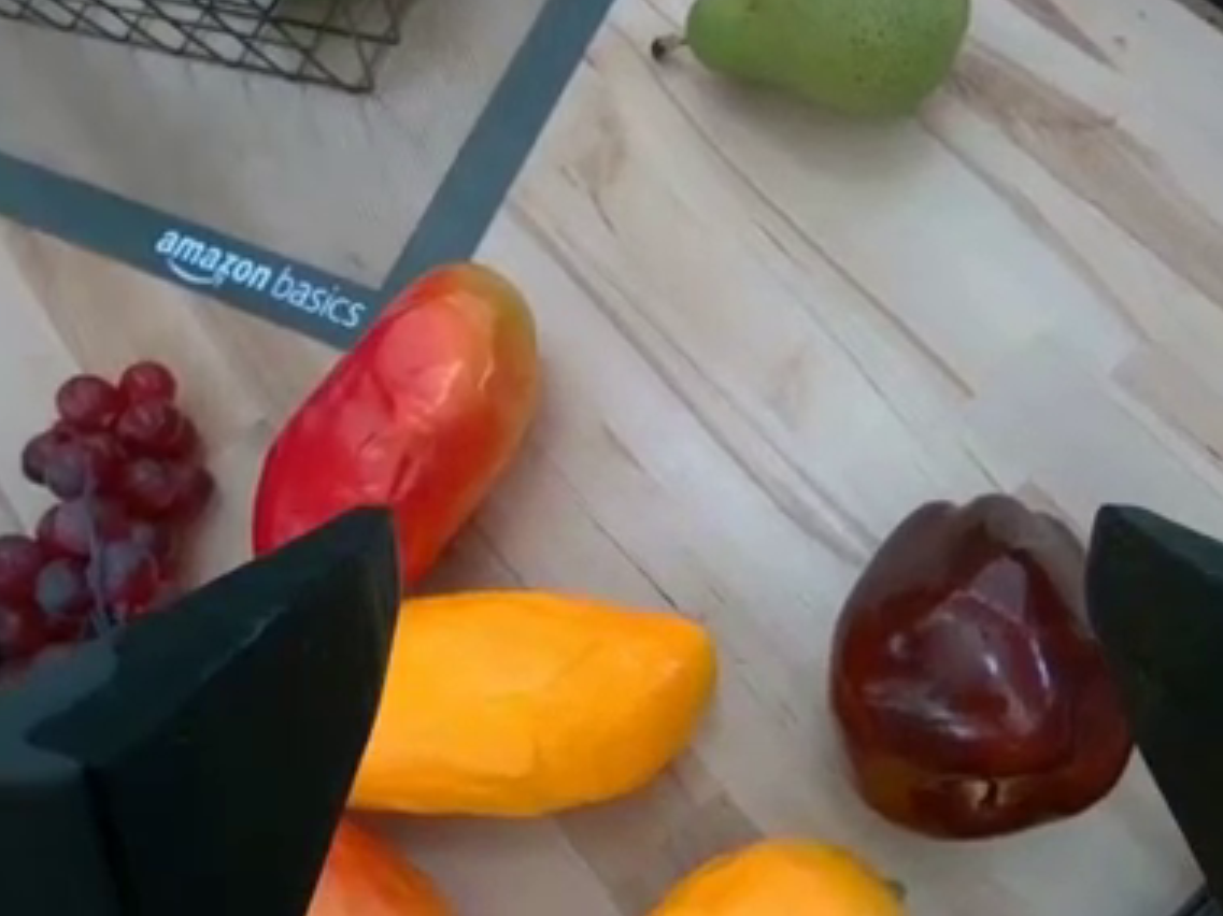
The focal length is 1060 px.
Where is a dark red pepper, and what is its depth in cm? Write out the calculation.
Pixel: (979, 711)
Endpoints: (923, 506), (1011, 830)
Apparent size = √((1011 - 923)² + (830 - 506)²) = 336 px
True size ≈ 8.1 cm
Distance from the camera = focal length × true size / apparent size = 1060 × 8.1 / 336 = 25.6 cm
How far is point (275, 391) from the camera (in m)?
0.368
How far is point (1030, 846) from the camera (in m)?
0.287
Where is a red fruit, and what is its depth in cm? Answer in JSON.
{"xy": [91, 401], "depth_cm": 33.3}
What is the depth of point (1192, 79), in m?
0.373
